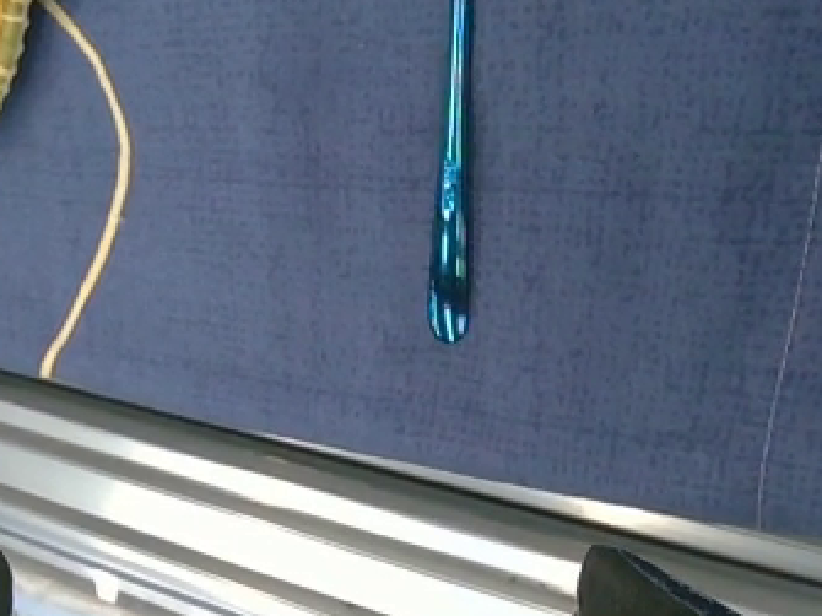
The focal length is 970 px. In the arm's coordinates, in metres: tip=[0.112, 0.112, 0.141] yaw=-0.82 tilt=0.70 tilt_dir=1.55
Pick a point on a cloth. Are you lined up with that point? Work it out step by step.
Cloth: at (182, 231)
Spot straight below the gripper: (555, 335)
Error right in the image: about -0.124 m
Error up in the image: about 0.013 m
Image right, in the arm's axes = (cos(yaw), sin(yaw)) = (cos(-0.82), sin(-0.82)) = (0.682, -0.731)
Image up, in the arm's axes = (-sin(yaw), cos(yaw)) = (0.731, 0.682)
Move = error right * image right + error up * image up = -0.124 * (0.682, -0.731) + 0.013 * (0.731, 0.682) = (-0.075, 0.100) m
New position = tip + move = (0.112, 0.112) + (-0.075, 0.100) = (0.037, 0.212) m
Length of the move = sqrt((-0.075)^2 + 0.100^2) = 0.125 m
Lined up (within 0.02 m)? 0.125 >= 0.02, so no
